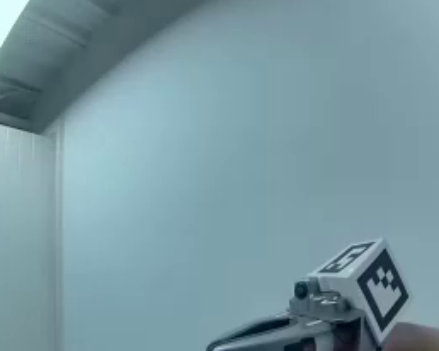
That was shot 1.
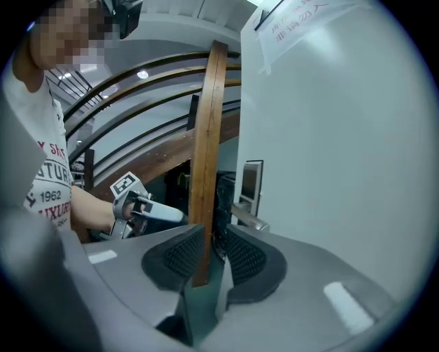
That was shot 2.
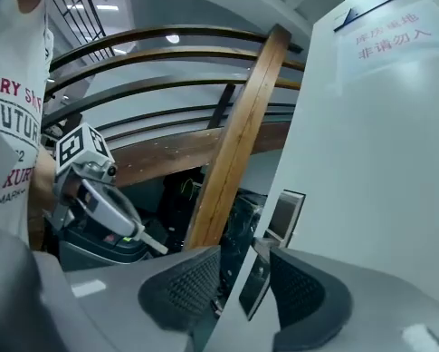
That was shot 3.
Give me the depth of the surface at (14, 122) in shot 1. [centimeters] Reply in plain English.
Maybe 153.2 cm.

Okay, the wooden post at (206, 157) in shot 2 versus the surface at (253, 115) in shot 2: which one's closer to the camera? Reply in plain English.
The surface at (253, 115) in shot 2 is closer.

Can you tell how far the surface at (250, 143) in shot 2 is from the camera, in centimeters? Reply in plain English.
Looks like 29.8 cm.

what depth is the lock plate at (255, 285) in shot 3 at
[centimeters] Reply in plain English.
About 26.3 cm from the camera.

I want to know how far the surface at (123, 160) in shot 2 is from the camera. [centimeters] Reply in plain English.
It's roughly 163.3 cm from the lens.

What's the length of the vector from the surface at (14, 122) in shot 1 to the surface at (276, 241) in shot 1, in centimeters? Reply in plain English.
186.7 cm

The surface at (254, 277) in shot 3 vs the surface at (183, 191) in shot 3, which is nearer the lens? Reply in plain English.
It looks like the surface at (254, 277) in shot 3 is nearer.

